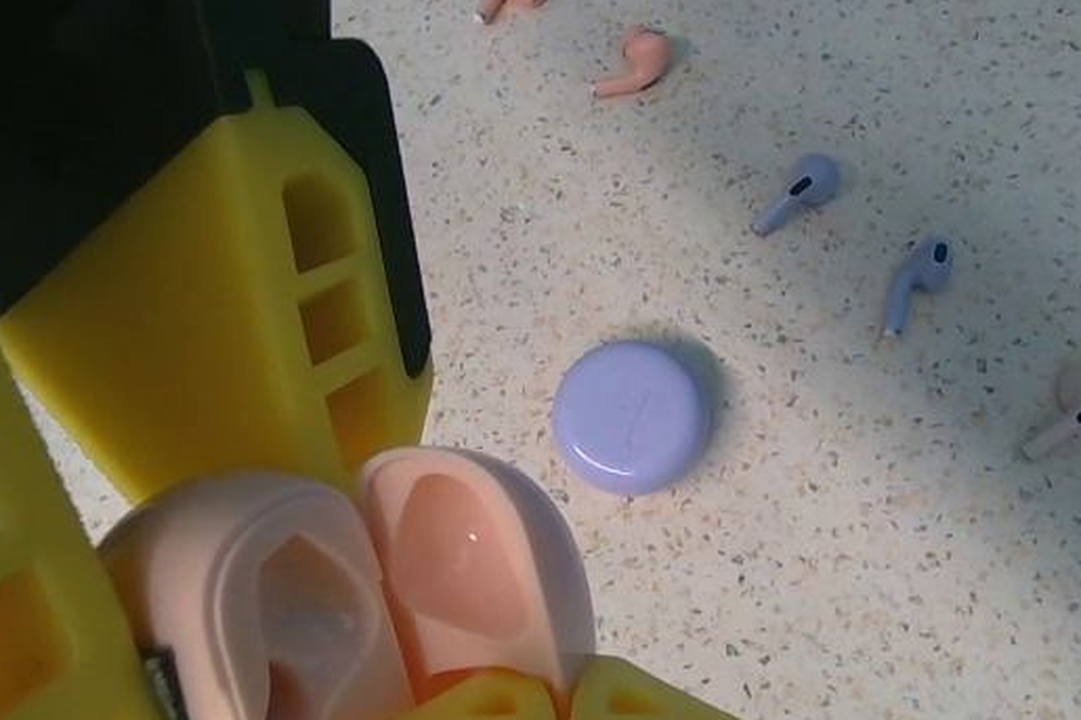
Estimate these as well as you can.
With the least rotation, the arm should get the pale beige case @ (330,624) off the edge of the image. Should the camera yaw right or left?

right

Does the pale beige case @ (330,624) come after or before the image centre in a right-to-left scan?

after

